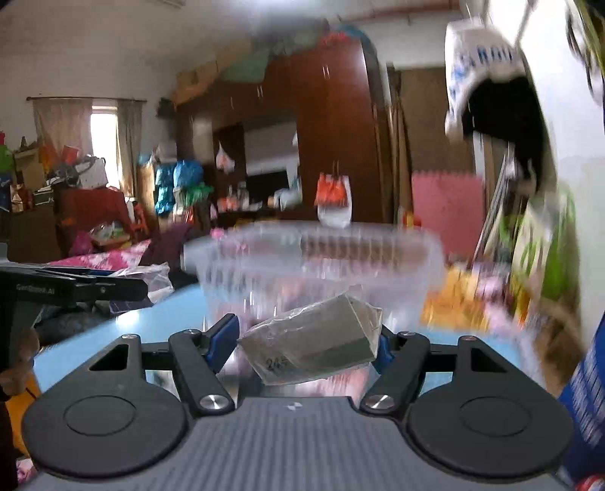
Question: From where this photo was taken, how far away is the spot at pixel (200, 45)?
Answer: 290.6 cm

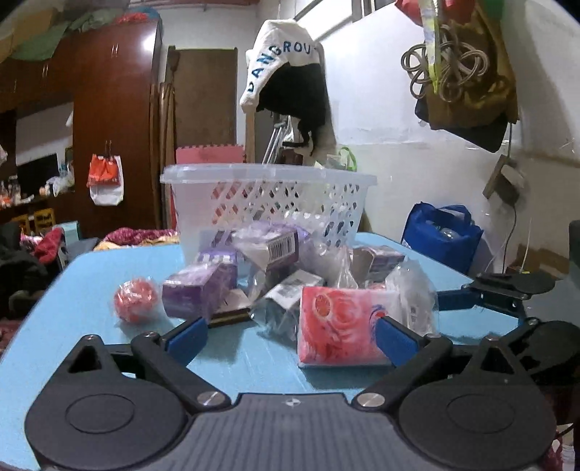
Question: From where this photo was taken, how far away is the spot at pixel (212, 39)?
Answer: 219.8 cm

